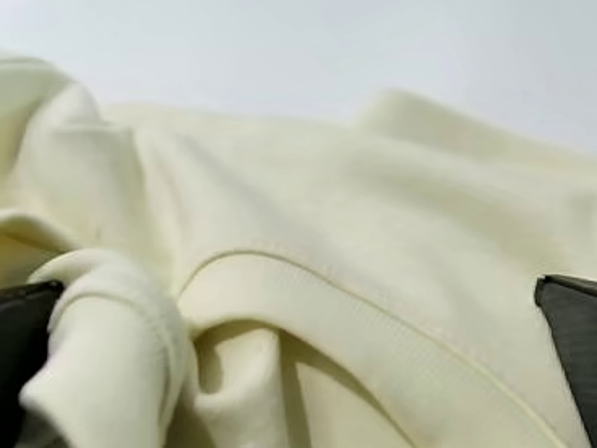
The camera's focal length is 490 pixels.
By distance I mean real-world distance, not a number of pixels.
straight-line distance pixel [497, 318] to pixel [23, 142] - 125 mm
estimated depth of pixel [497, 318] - 88 mm
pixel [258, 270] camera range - 94 mm
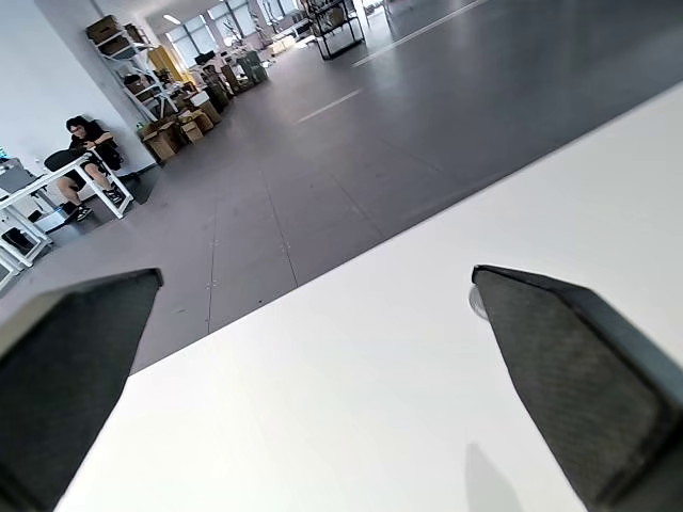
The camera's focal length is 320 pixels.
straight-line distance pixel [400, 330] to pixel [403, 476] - 120 mm
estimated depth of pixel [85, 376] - 67 mm
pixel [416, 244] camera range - 378 mm
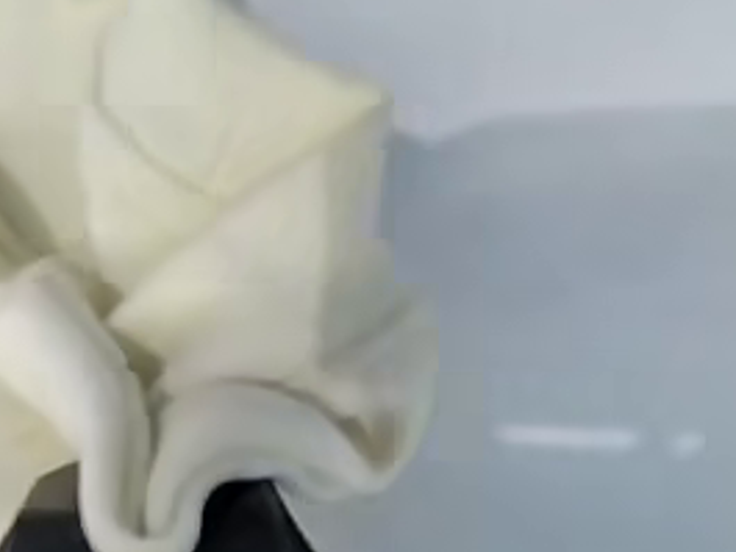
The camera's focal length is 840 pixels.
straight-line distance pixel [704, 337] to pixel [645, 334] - 7 mm
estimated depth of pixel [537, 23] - 127 mm
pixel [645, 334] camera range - 114 mm
